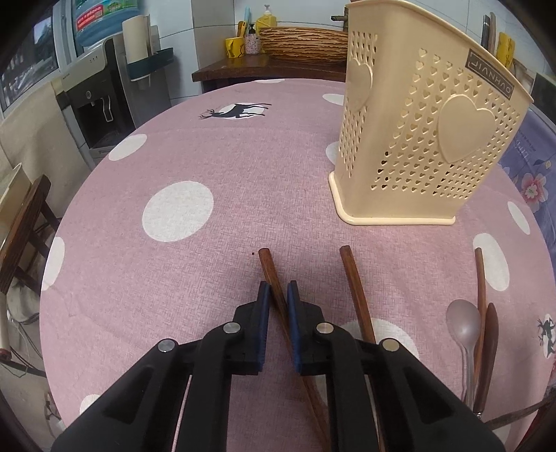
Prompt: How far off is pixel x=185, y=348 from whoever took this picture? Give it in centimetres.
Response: 6.7 centimetres

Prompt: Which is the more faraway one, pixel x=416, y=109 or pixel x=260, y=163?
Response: pixel x=260, y=163

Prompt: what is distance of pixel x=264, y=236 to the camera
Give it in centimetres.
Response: 15.5 centimetres

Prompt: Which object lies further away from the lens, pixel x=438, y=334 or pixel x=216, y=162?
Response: pixel x=216, y=162

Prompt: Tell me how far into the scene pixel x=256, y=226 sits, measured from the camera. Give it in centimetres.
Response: 16.1 centimetres

